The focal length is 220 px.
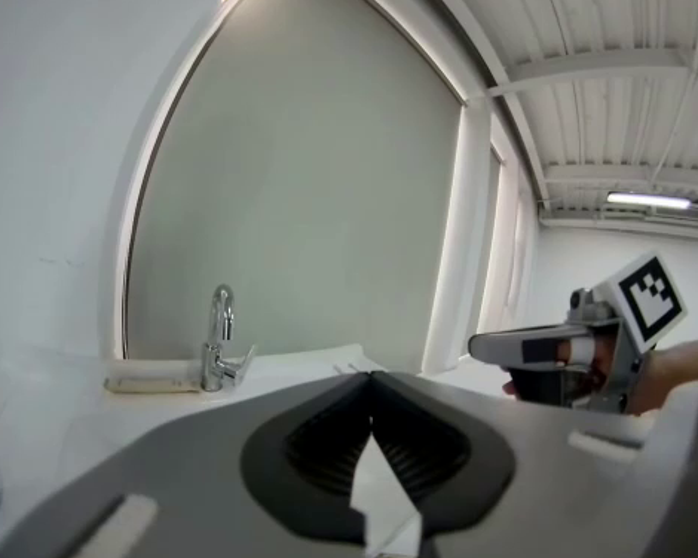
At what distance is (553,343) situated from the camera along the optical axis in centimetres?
14.0

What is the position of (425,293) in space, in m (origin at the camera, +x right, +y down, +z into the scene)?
(0.466, 0.089, 1.319)

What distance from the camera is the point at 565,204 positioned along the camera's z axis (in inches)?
108.87

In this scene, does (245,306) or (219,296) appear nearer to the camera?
(219,296)

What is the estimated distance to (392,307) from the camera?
1131 mm

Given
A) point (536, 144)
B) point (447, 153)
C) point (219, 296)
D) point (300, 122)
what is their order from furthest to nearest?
point (536, 144) → point (447, 153) → point (300, 122) → point (219, 296)

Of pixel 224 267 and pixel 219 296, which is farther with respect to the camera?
pixel 224 267

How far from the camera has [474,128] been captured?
4.311ft

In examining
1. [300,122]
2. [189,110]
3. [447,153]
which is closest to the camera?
[189,110]

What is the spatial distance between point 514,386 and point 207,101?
35.24 inches

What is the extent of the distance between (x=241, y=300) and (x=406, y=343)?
953mm

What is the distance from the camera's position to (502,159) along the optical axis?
76.48 inches

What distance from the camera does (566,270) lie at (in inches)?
113.35

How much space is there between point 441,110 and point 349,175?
1.00 metres

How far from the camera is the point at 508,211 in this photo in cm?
199.4

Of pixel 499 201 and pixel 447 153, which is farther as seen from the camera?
pixel 499 201

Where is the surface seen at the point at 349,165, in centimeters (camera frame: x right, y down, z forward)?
(0.0, -45.0, 82.2)

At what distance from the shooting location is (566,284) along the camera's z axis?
9.427 ft

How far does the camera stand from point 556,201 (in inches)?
107.51

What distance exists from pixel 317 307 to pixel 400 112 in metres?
1.03

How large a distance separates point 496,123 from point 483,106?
0.34 meters

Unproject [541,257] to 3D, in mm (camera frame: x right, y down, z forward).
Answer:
(3358, -342, 3137)

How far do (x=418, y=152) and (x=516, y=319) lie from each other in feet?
9.37
